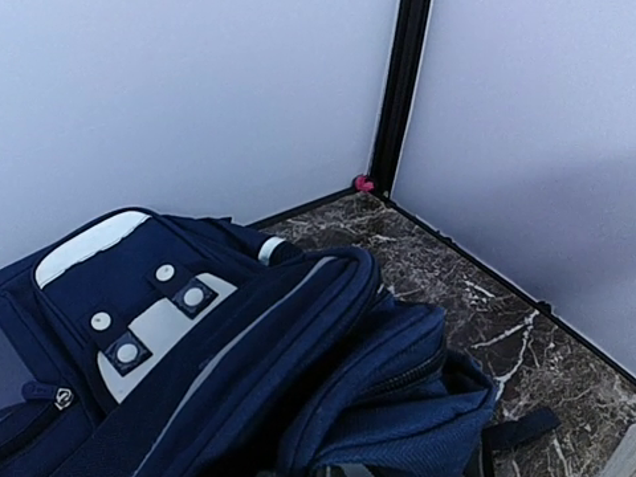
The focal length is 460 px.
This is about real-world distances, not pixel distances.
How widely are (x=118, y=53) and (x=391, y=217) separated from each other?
393 mm

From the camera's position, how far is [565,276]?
0.524 m

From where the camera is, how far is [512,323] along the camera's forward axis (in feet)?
1.524

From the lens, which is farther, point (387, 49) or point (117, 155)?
point (387, 49)

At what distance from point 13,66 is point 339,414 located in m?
0.374

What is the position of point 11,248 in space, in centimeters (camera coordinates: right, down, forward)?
(-29.8, 0.9, 37.3)

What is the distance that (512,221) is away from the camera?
0.567 m

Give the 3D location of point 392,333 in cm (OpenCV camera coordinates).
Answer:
(1.9, 2.3, 10.9)

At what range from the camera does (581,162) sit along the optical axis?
0.468m

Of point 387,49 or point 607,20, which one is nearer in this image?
point 607,20

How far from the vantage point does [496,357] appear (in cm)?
42.4

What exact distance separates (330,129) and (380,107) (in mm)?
97

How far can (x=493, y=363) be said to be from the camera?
41.9 centimetres

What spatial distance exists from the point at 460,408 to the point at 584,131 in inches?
18.43

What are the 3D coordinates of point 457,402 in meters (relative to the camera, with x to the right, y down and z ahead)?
(0.036, 0.041, 0.107)

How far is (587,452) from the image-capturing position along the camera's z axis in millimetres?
337

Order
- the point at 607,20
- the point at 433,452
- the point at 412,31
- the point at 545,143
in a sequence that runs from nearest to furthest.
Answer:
the point at 433,452 < the point at 607,20 < the point at 545,143 < the point at 412,31

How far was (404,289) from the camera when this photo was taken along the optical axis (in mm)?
491

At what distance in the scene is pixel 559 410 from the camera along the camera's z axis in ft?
1.233

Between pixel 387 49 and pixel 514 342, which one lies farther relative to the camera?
pixel 387 49

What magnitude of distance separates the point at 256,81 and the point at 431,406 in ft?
1.452

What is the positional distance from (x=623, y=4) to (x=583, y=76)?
0.317 feet

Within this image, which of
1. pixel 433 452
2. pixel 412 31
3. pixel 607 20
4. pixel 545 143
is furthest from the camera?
pixel 412 31
